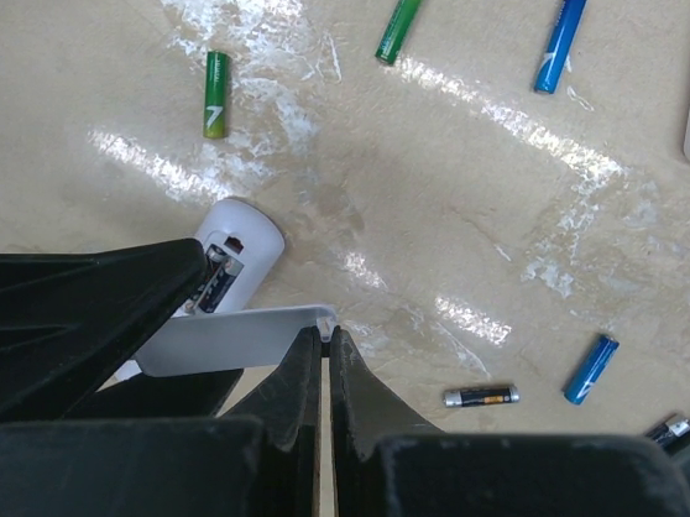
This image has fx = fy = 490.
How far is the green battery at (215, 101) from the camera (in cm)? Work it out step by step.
Actual size ≈ 4.2 cm
Endpoints: (214, 138), (217, 52)
Size in the image = √((217 − 214)² + (138 − 52)²) = 86 px
Depth = focal length × actual size / size in the image = 490 × 4.2 / 86 = 23.9 cm
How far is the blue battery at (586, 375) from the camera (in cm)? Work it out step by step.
Actual size ≈ 4.3 cm
Endpoints: (570, 401), (611, 338)
Size in the image = √((611 − 570)² + (401 − 338)²) = 75 px
Depth = focal length × actual size / size in the image = 490 × 4.3 / 75 = 28.1 cm
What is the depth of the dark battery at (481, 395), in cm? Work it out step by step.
Actual size ≈ 4.3 cm
Endpoints: (444, 399), (518, 393)
Size in the image = √((518 − 444)² + (399 − 393)²) = 74 px
Depth = focal length × actual size / size in the image = 490 × 4.3 / 74 = 28.5 cm
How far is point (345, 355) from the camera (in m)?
0.117
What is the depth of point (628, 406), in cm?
28.5
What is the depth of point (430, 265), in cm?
27.4
